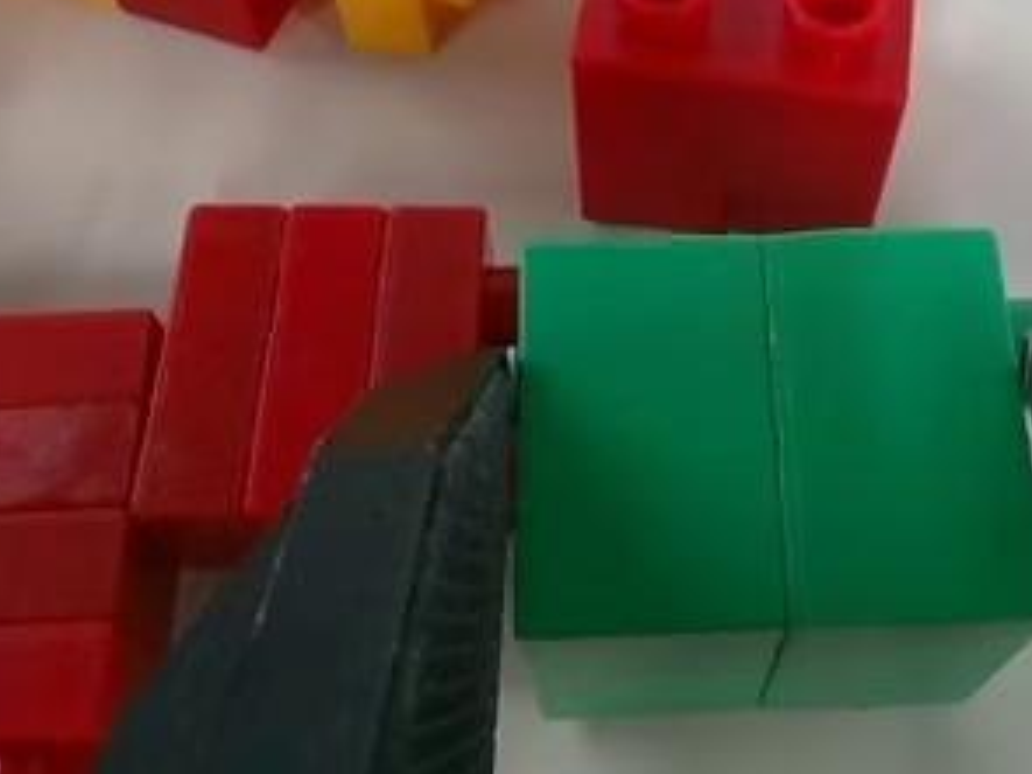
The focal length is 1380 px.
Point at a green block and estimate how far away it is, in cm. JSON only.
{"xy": [652, 607], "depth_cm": 9.5}
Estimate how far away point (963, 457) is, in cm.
10.0
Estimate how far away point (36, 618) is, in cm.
10.6
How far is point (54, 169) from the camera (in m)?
0.147
